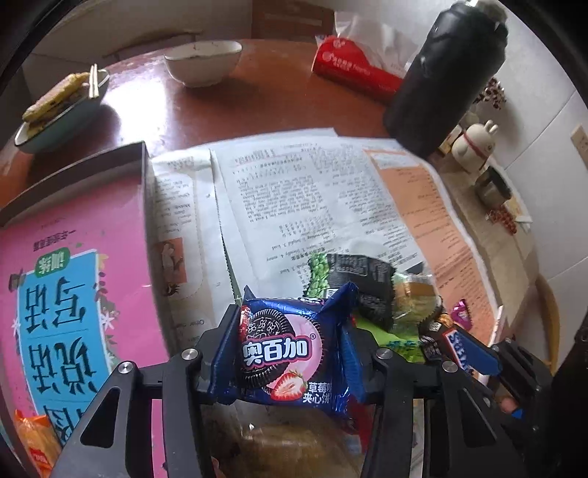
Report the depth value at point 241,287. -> ~150 millimeters.
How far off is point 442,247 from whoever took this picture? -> ~209 millimeters.
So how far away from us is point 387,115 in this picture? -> ~271 millimeters.
